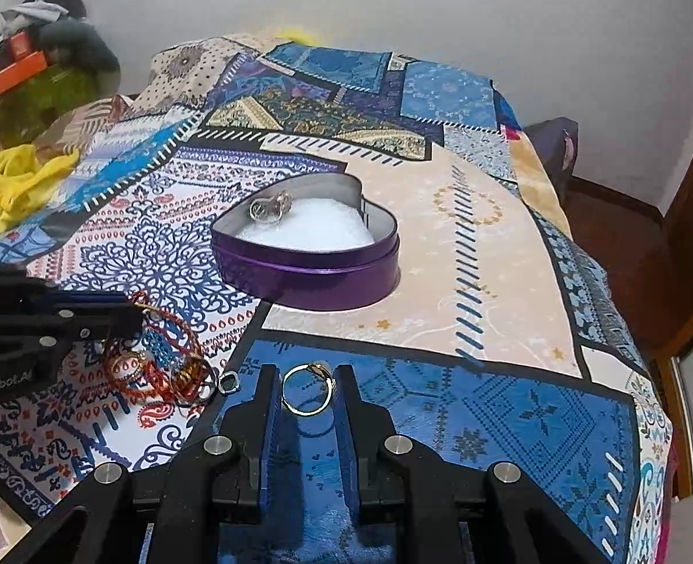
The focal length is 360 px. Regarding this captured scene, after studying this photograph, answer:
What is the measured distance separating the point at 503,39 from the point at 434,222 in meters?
1.39

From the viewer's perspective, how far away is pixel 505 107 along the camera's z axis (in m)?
0.62

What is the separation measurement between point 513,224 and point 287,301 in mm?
175

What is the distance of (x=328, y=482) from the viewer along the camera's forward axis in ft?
0.38

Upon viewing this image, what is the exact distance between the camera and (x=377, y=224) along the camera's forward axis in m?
0.20

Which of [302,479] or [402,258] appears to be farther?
[402,258]

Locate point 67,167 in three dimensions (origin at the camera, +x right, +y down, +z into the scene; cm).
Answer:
(-49.9, -21.6, 47.8)

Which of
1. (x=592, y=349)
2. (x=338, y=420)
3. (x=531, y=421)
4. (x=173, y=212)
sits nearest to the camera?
(x=338, y=420)

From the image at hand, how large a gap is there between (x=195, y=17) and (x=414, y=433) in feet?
5.51

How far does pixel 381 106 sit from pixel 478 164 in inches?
8.88

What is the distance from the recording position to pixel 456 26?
1.09m

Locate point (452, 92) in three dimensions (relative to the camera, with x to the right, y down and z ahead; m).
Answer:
(0.226, -0.381, 0.628)

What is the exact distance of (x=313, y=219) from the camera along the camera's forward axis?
0.22 metres

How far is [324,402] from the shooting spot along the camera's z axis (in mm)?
140

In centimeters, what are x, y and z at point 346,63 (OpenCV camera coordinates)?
(1.4, -50.3, 71.5)

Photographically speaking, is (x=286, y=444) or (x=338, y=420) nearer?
(x=338, y=420)

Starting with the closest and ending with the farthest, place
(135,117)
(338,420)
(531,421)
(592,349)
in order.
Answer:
(338,420) < (531,421) < (592,349) < (135,117)

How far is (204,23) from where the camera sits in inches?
44.92

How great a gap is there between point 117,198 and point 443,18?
4.569 feet

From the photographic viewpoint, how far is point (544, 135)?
1178 mm

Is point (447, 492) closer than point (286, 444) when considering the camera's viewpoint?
Yes

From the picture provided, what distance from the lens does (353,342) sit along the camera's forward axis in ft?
0.53

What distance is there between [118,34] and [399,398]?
191.0 centimetres
